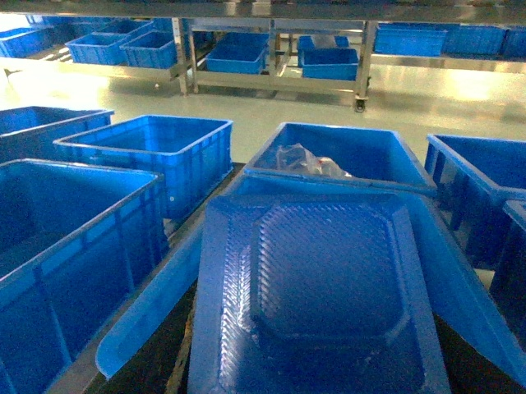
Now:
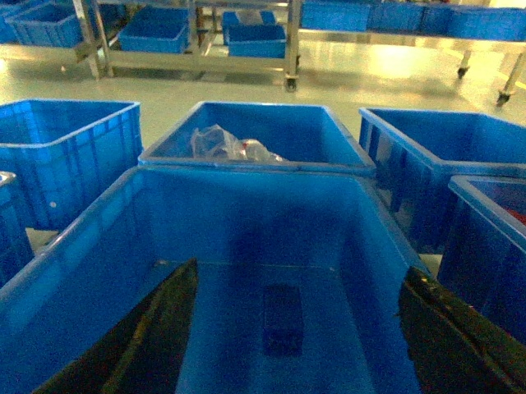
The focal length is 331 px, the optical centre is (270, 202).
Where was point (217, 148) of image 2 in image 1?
[296, 163]
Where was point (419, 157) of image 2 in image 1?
[479, 182]
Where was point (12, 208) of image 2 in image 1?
[158, 200]
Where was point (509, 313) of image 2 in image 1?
out of view
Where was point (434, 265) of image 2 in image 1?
[487, 279]
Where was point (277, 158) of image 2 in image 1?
[347, 174]
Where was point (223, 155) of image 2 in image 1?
[302, 169]
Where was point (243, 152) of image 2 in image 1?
[319, 168]
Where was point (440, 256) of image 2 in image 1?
[493, 272]
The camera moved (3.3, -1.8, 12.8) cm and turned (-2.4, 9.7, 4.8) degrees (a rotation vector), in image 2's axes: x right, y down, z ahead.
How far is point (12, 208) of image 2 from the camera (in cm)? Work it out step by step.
Same point in image 1: (158, 200)
Lens distortion: small
Corrected for the turn = (158, 200) rotated by (2.4, -9.7, -4.8) degrees = (91, 198)
Disparity in x = 91 - 12 = 79 px
Pixels from centre = 91 - 270 = -179 px
Depth = (focal length * move right - pixels from centre * move ahead) / disparity = (331 * 3.3 - (-179) * 12.8) / 79 = (1092.3 - (-2291.2)) / 79 = 3383.5 / 79 = 42.8 cm
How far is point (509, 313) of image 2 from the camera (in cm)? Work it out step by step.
Same point in image 1: out of view, so can't triangulate
Depth by eye ≈ 35.9 cm
